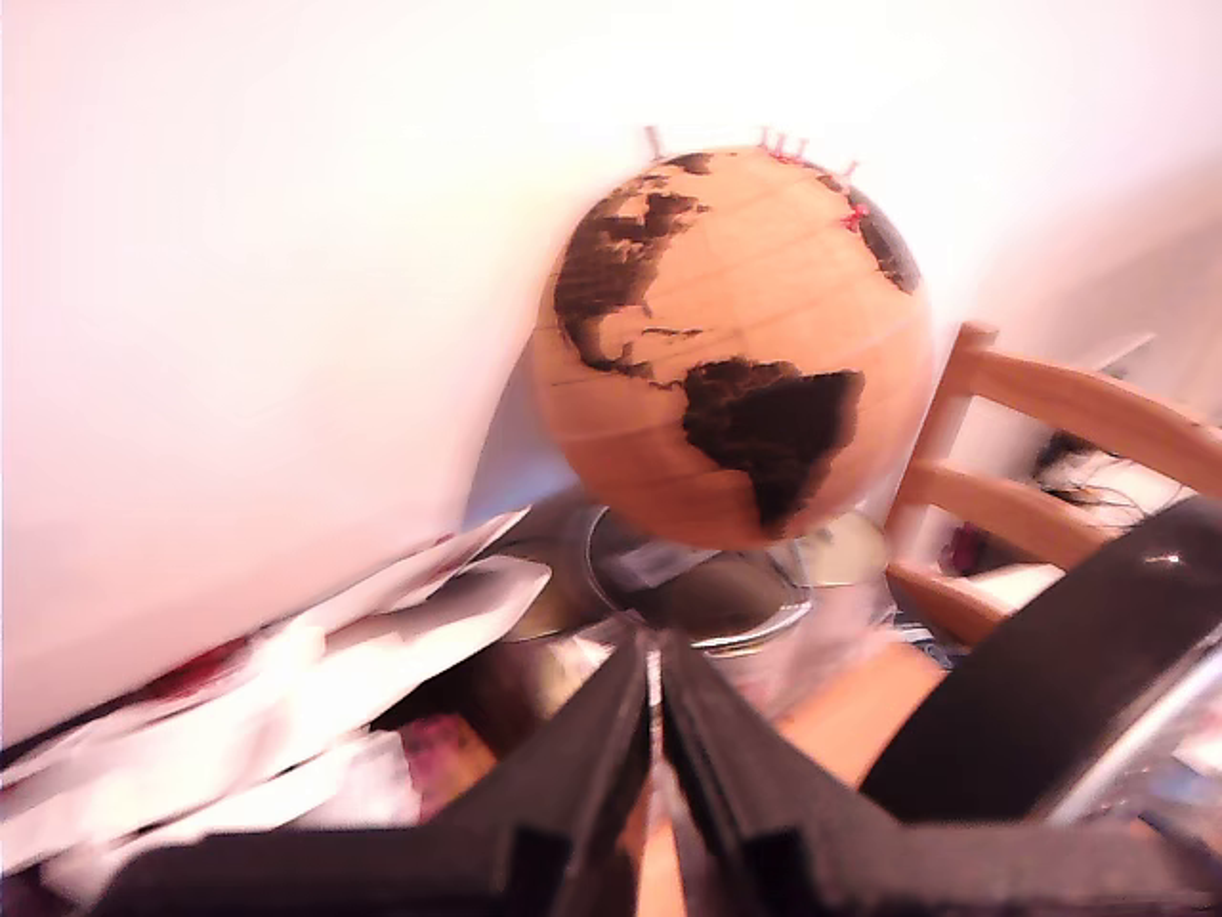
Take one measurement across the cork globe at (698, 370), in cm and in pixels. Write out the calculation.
True span ≈ 22.5 cm
Edges: (568, 460), (898, 234)
Apparent span = √((898 − 568)² + (460 − 234)²) = 400 px
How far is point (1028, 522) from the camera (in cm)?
90.9
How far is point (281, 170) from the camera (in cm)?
44.5
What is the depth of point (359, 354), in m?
0.53
